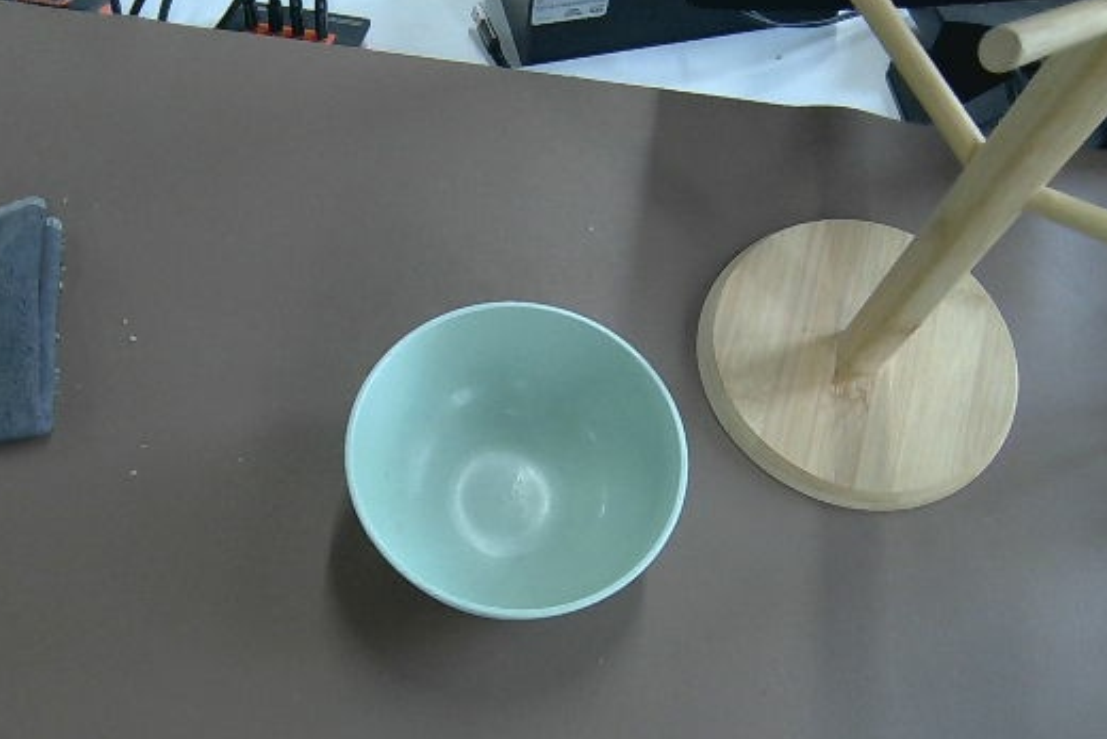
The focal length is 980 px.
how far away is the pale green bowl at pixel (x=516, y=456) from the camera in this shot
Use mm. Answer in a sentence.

From the lens, the pale green bowl at pixel (x=516, y=456) is about 431 millimetres away.

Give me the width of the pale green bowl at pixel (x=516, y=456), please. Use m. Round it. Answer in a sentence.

The real width of the pale green bowl at pixel (x=516, y=456) is roughly 0.13 metres.

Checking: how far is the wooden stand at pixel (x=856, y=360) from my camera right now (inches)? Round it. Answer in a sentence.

The range from the camera to the wooden stand at pixel (x=856, y=360) is 17 inches.

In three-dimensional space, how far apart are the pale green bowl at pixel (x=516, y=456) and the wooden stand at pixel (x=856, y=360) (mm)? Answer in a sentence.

A string stretched from the pale green bowl at pixel (x=516, y=456) to the wooden stand at pixel (x=856, y=360) would measure 161 millimetres.

